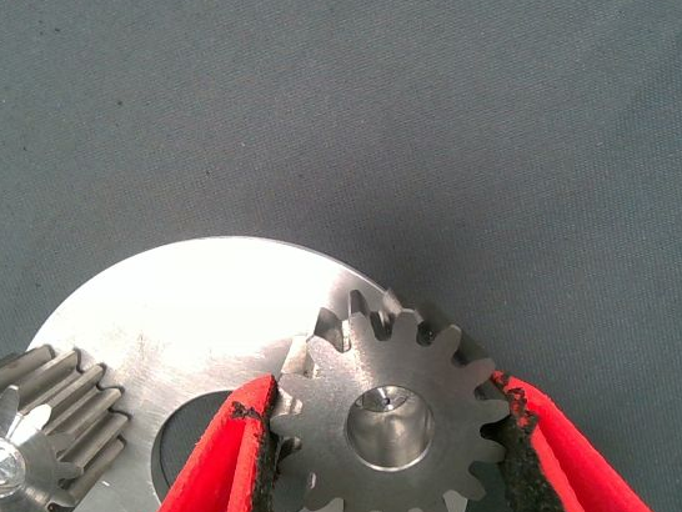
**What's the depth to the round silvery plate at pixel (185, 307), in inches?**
Measured from the camera, the round silvery plate at pixel (185, 307) is 5.2 in away.

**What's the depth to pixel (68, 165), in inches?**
Measured from the camera, pixel (68, 165) is 5.2 in away.

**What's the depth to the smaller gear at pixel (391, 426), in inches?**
Measured from the camera, the smaller gear at pixel (391, 426) is 3.5 in away.

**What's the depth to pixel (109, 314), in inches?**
Measured from the camera, pixel (109, 314) is 5.2 in away.

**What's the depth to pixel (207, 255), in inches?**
Measured from the camera, pixel (207, 255) is 5.1 in away.

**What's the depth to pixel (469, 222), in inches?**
Measured from the camera, pixel (469, 222) is 5.4 in away.

